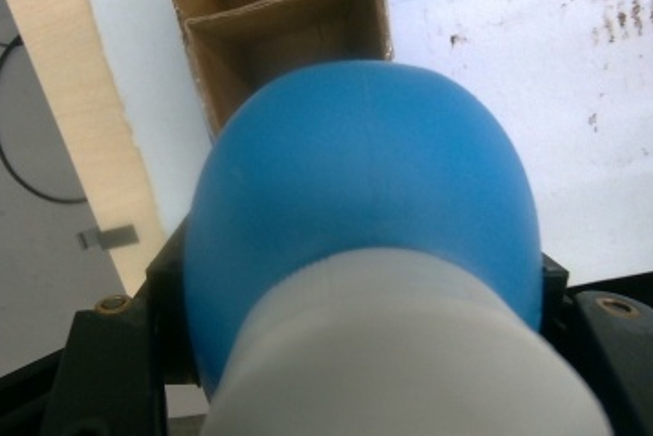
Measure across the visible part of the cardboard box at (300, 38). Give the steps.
True span ≈ 9.9 cm
Opposite edges: (193, 66), (386, 16)
Span in the image = √((386 − 193)² + (66 − 16)²) = 199 px
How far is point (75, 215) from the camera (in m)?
1.141
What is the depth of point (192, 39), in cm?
19.9
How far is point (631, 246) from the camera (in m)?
0.383
